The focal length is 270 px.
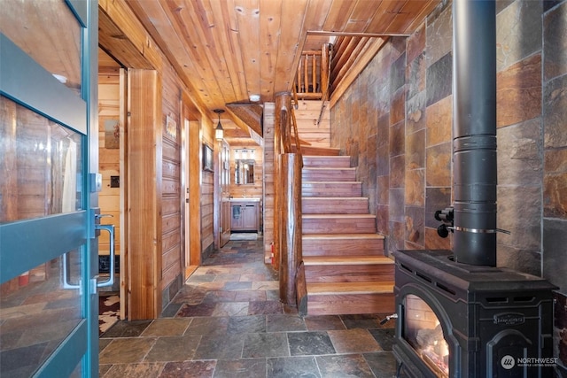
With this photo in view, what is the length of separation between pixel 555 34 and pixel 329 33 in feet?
4.82

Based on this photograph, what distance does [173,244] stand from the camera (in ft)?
9.07

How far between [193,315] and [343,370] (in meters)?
1.33

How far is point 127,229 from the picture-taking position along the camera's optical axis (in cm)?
220

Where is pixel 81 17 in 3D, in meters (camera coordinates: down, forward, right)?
(-0.62, 0.99, -0.73)

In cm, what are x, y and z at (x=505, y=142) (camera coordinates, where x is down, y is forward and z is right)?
(-23, 132, 108)

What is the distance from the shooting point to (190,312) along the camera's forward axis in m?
2.38

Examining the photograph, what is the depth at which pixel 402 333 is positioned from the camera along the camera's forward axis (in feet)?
4.90

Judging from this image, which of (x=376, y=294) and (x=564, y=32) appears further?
(x=376, y=294)

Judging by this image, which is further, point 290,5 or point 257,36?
point 257,36

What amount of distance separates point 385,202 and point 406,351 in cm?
148

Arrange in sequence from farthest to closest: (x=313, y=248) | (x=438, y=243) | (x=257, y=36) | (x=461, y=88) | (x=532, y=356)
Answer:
(x=313, y=248), (x=257, y=36), (x=438, y=243), (x=461, y=88), (x=532, y=356)

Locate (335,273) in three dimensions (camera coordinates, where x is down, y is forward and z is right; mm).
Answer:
(755, 2449, 465)

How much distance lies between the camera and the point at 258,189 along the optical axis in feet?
24.7

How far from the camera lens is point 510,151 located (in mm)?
1291

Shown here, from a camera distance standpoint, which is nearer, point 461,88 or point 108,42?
point 461,88

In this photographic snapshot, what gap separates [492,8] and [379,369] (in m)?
1.92

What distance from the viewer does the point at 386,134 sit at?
103 inches

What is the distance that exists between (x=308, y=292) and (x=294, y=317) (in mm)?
232

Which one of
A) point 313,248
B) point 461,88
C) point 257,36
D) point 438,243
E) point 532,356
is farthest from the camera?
point 313,248

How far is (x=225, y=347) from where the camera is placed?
1.85 m

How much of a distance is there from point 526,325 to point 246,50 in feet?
8.26

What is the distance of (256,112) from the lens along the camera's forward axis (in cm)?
405
